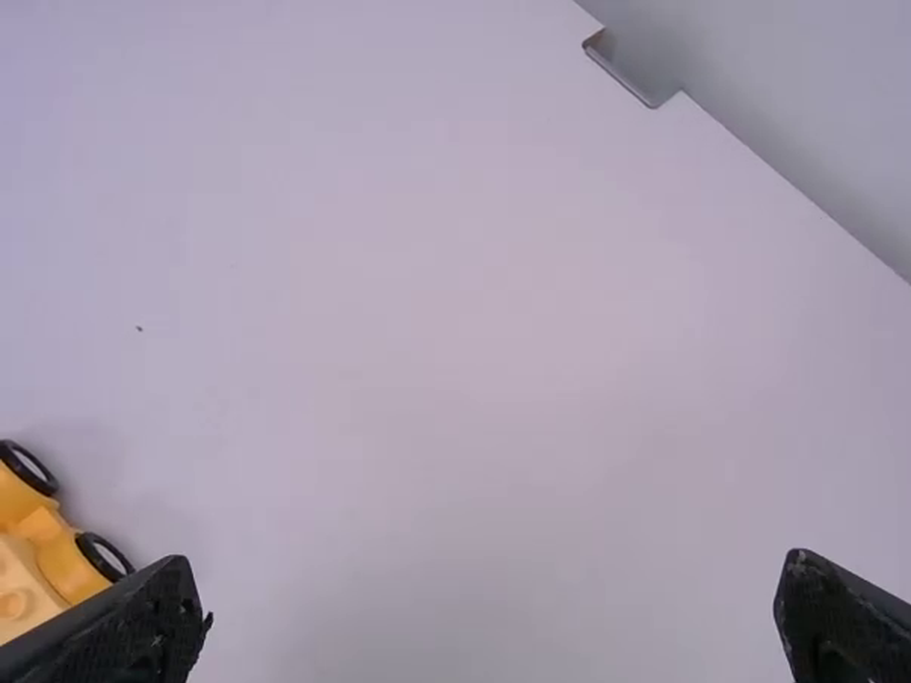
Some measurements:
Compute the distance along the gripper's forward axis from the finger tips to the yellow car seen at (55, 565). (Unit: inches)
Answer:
3.1 inches
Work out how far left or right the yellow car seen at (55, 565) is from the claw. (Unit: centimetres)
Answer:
Left 14.7 centimetres
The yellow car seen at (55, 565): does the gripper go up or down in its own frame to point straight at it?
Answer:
Down
